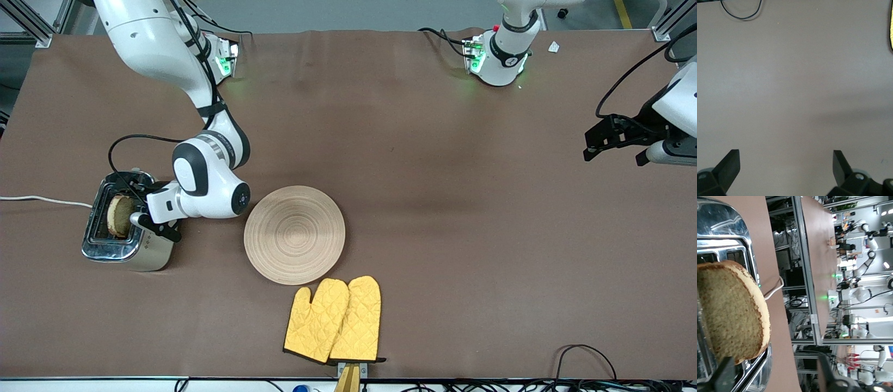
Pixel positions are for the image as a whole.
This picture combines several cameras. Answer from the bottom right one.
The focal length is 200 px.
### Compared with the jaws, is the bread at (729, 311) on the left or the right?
Left.

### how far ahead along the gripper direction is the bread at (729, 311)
2.3 centimetres.

